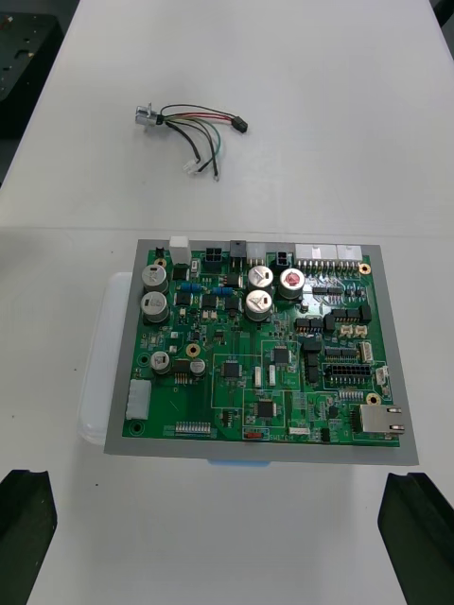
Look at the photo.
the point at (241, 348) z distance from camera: 10 inches
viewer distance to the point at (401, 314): 16 inches
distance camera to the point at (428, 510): 3 inches
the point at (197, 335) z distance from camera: 10 inches
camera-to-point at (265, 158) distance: 21 inches
